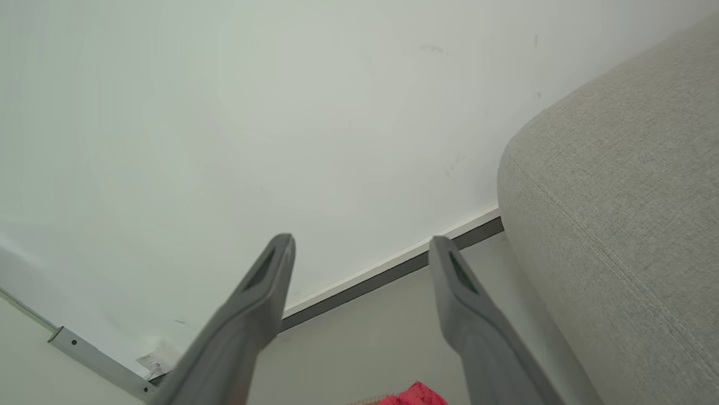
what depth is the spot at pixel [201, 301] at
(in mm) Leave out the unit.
900
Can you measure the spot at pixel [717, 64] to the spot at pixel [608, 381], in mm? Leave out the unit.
285
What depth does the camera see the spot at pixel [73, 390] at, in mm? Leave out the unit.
746
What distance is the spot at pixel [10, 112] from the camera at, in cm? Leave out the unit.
65.7
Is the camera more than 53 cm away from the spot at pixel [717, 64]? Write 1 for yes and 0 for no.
0
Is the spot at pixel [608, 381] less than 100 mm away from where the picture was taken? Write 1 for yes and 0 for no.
0
